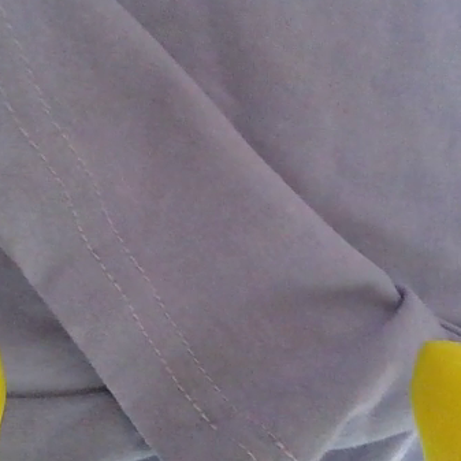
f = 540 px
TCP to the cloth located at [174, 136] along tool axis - 39 millimeters
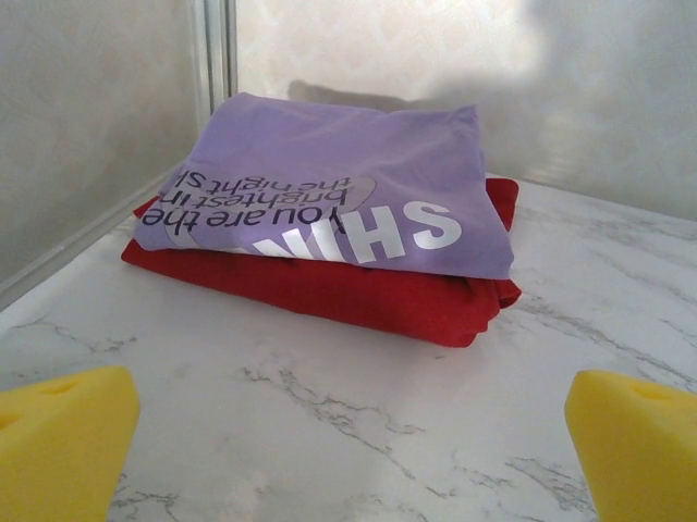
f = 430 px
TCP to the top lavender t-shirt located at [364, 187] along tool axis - 171 millimeters
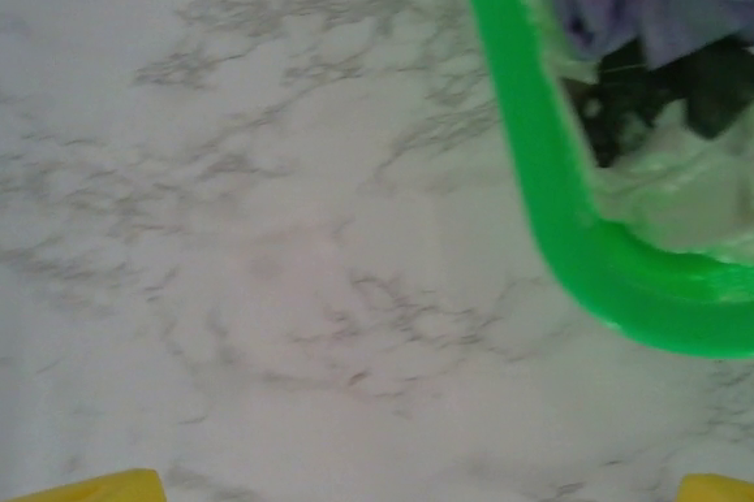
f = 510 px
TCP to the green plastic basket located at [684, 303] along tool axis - 91 millimeters
